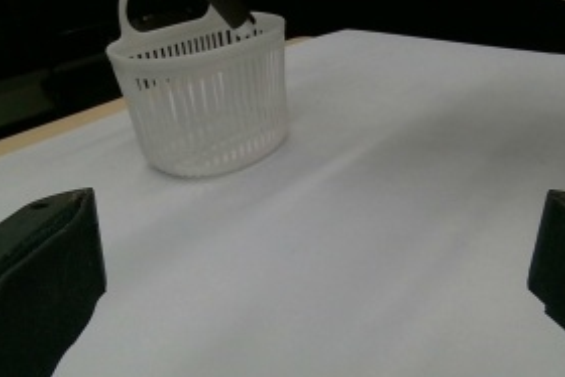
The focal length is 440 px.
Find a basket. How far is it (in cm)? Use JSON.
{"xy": [198, 73], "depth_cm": 29.1}
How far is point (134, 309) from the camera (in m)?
0.23
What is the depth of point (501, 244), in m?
0.25
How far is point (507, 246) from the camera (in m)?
0.25
